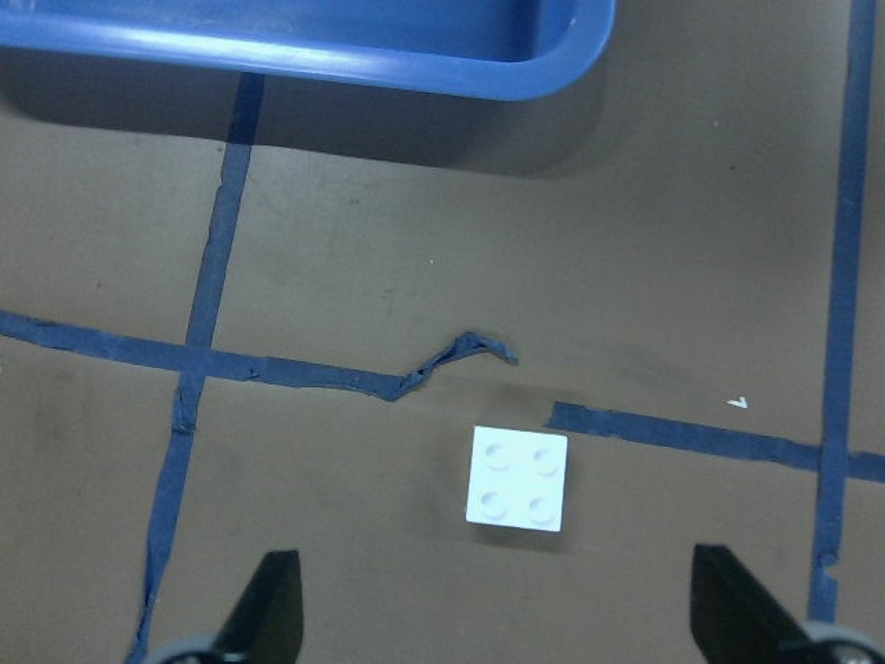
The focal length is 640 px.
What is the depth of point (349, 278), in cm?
24.5
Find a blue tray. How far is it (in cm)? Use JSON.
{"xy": [492, 49], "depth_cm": 25.7}
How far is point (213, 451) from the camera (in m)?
0.237
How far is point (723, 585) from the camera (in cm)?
12.9
